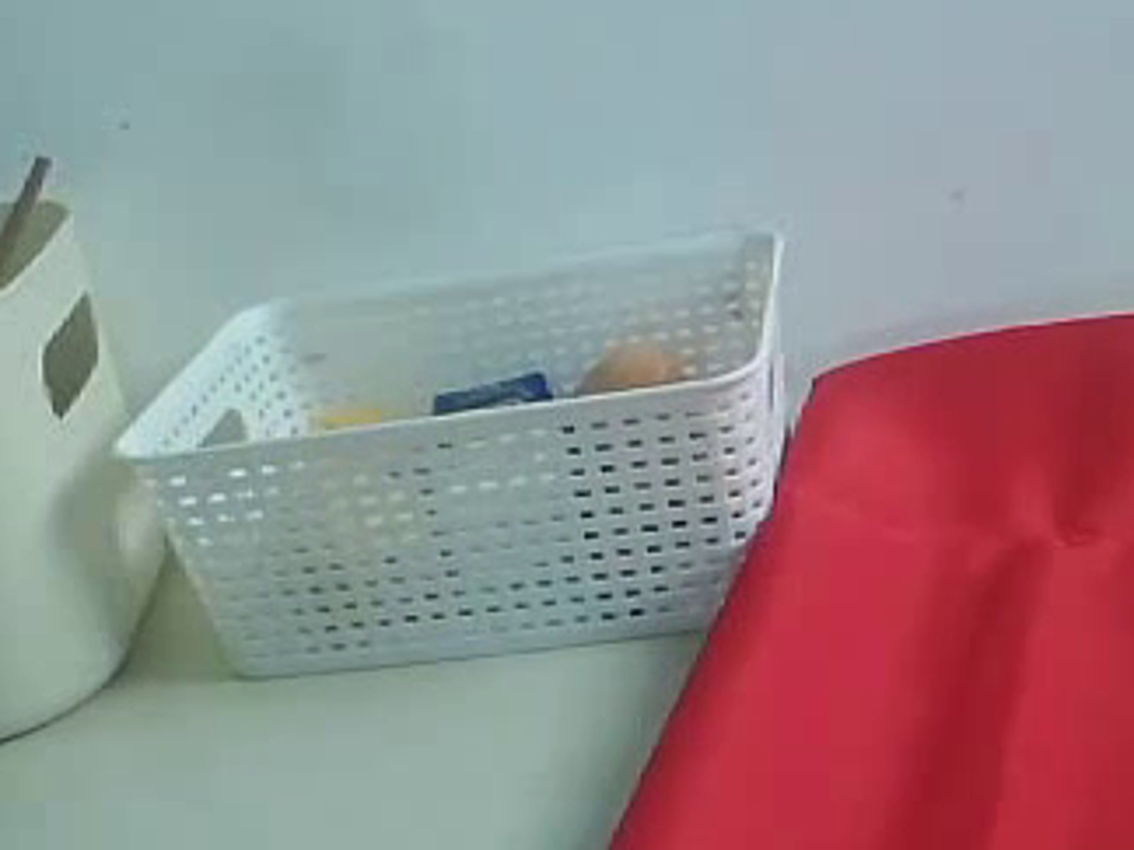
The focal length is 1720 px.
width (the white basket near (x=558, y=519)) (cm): 20.2
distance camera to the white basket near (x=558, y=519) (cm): 55.2
